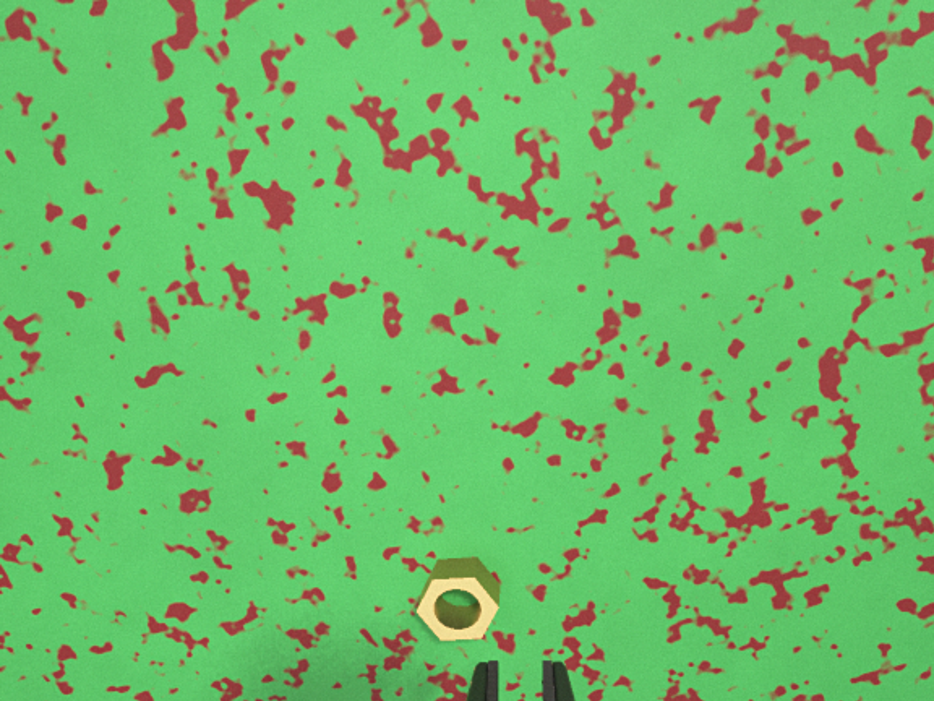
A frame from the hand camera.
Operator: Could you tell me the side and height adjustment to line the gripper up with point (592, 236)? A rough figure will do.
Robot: Right 1 in, then up 3 in.
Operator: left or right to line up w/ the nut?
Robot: Left.
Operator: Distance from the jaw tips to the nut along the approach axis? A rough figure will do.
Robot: 2 in.
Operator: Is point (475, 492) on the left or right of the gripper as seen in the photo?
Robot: Left.
